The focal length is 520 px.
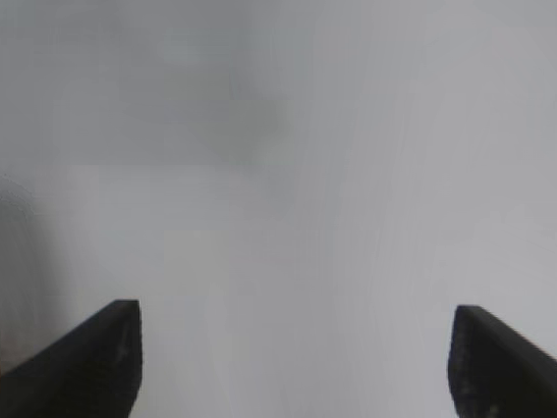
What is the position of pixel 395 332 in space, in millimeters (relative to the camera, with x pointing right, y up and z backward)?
(71, -75, -317)

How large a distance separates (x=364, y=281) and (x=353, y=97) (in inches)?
4.46

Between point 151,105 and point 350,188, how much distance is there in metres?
0.135

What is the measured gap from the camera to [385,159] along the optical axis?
12.46 inches

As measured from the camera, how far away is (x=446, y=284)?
0.314m

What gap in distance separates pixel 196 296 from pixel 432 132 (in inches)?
6.96

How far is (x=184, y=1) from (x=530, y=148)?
0.748 ft

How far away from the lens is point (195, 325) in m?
0.328

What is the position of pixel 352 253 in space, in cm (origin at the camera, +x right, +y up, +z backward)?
(4.6, -2.7, -31.8)

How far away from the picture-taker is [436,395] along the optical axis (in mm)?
316

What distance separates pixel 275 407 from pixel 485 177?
190 mm

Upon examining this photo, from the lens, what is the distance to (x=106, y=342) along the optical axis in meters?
0.101

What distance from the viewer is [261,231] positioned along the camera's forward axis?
32.3cm

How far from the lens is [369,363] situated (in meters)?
0.318

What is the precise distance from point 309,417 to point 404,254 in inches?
4.59

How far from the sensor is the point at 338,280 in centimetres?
31.9

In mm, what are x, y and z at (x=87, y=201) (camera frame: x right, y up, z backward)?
(-120, 5, -334)

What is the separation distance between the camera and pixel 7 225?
339mm
